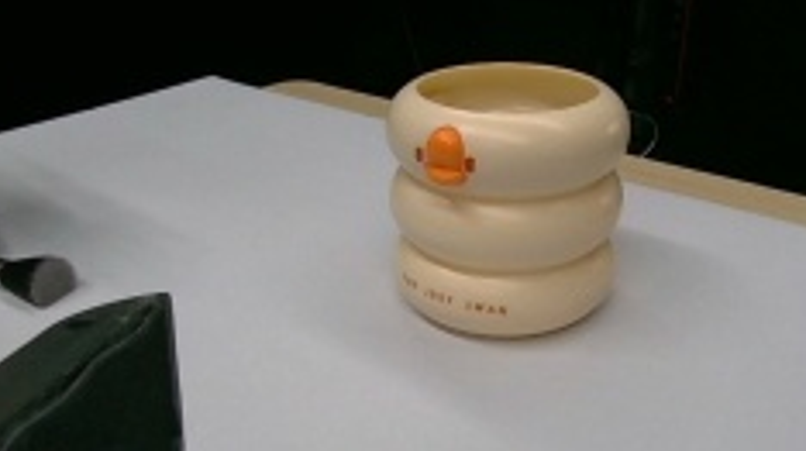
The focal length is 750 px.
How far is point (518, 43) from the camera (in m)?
1.519
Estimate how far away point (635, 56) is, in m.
1.822
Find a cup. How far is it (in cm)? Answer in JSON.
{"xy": [508, 132], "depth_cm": 27.7}
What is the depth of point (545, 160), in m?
0.281
